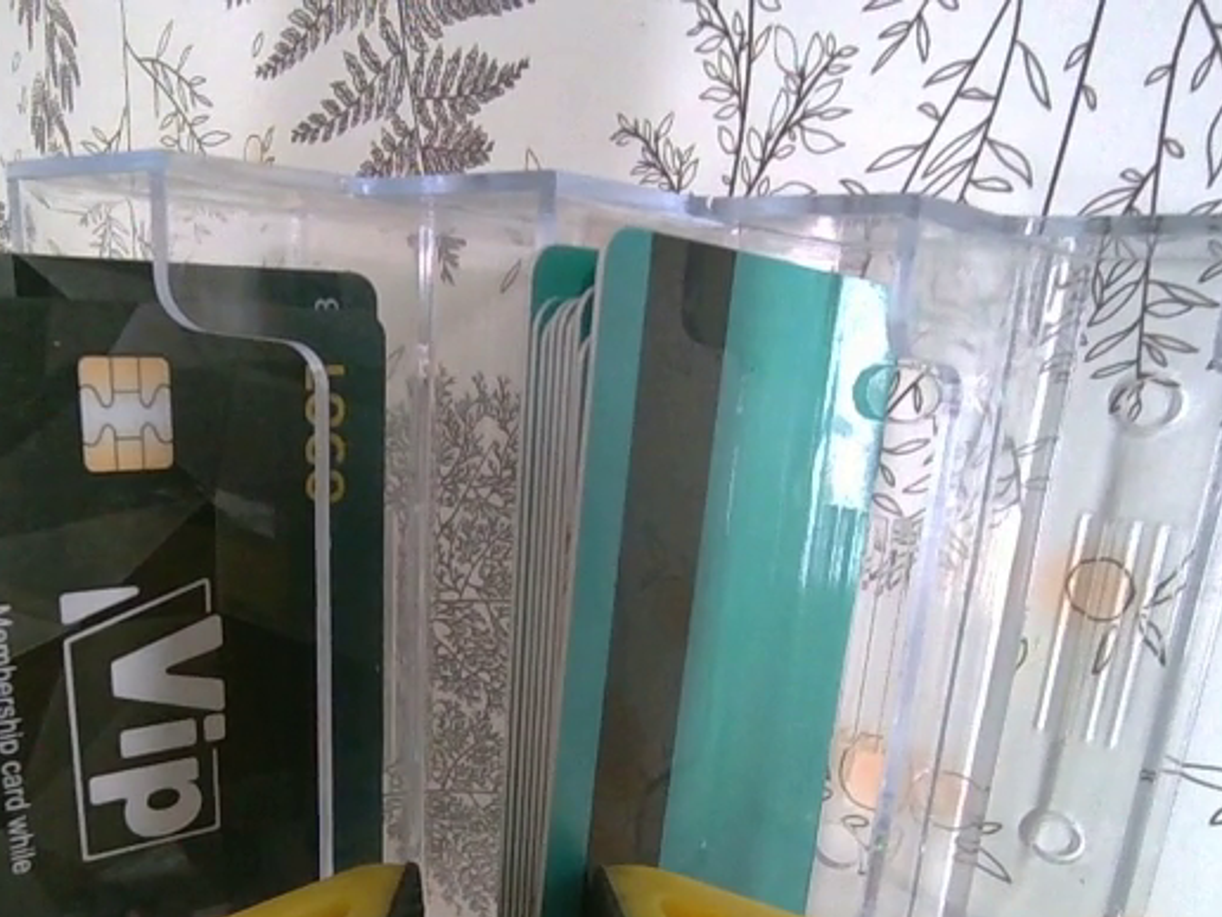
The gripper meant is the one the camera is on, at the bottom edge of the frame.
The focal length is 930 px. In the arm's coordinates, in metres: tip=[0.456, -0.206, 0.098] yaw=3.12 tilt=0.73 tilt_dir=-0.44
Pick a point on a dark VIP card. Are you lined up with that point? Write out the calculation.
Dark VIP card: pixel (34, 617)
Where the gripper would land if it went straight down: (512, 904)
Error right in the picture ≈ -0.036 m
Error up in the picture ≈ 0.031 m
Picture right, in the arm's axes = (cos(yaw), sin(yaw)) = (cos(3.12), sin(3.12)) = (-1.000, 0.022)
Picture up, in the arm's axes = (-sin(yaw), cos(yaw)) = (-0.022, -1.000)
Move = error right × picture right + error up × picture up = -0.036 × (-1.000, 0.022) + 0.031 × (-0.022, -1.000) = (0.035, -0.032) m
Goal = tip + move = (0.456, -0.206) + (0.035, -0.032) = (0.491, -0.238) m
Length of the move = √(0.035² + (-0.032)²) = 0.047 m
Lined up (within 0.02 m)? 0.047 ≥ 0.02, so no
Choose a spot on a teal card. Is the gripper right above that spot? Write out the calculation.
Teal card: pixel (766, 546)
Where the gripper would land if it went straight down: (512, 904)
Error right in the picture ≈ 0.014 m
Error up in the picture ≈ 0.035 m
Picture right, in the arm's axes = (cos(yaw), sin(yaw)) = (cos(3.12), sin(3.12)) = (-1.000, 0.022)
Picture up, in the arm's axes = (-sin(yaw), cos(yaw)) = (-0.022, -1.000)
Move = error right × picture right + error up × picture up = 0.014 × (-1.000, 0.022) + 0.035 × (-0.022, -1.000) = (-0.015, -0.035) m
Goal = tip + move = (0.456, -0.206) + (-0.015, -0.035) = (0.441, -0.241) m
Length of the move = √((-0.015)² + (-0.035)²) = 0.038 m
Lined up (within 0.02 m)? 0.038 ≥ 0.02, so no
